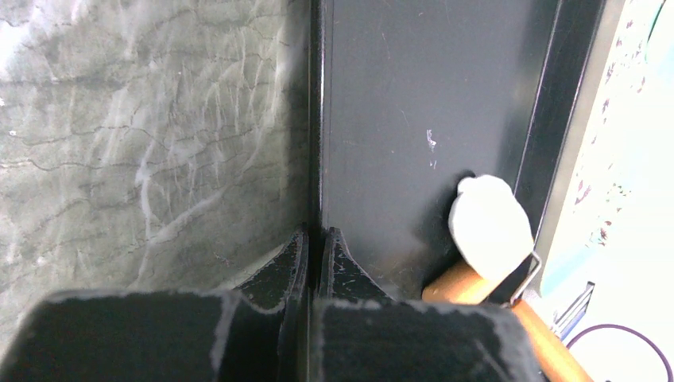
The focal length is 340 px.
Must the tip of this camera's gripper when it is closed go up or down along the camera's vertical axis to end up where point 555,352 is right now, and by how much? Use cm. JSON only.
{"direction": "down", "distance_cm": 9.1}

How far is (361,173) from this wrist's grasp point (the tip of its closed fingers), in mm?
38

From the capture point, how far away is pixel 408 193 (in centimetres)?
19.8

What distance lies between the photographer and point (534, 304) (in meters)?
0.459

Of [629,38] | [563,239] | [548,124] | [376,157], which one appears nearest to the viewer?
[376,157]

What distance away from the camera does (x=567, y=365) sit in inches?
8.90

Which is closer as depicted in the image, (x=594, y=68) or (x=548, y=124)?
(x=548, y=124)

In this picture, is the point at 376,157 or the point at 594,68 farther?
the point at 594,68

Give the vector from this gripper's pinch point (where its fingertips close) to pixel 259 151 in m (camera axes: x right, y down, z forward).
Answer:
(-0.023, -0.033, -0.017)

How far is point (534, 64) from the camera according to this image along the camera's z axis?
0.808 feet

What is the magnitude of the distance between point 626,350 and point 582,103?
622 mm

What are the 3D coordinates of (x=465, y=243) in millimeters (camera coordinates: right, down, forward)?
(86, 33, 228)

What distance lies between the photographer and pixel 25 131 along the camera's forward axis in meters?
0.088

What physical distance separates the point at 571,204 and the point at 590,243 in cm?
18.3

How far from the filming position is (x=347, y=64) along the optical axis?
0.473 ft

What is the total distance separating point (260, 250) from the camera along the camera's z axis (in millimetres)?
147

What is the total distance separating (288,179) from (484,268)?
15.7cm

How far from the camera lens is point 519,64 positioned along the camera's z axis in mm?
232

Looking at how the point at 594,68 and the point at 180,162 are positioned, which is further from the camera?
the point at 594,68

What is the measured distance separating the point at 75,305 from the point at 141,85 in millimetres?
87

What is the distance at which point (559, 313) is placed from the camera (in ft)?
1.916

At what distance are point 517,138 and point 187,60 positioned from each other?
24.6cm

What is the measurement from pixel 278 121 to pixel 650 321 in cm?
81.5

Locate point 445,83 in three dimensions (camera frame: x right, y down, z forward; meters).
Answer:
(0.061, -0.061, 0.189)

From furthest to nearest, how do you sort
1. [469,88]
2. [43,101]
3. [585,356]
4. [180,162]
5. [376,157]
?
[585,356] → [469,88] → [376,157] → [180,162] → [43,101]

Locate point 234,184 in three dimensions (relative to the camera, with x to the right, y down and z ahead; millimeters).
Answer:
(-39, -3, 130)

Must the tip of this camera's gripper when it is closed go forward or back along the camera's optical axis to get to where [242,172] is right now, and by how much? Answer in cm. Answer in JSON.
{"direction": "back", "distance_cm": 1.9}
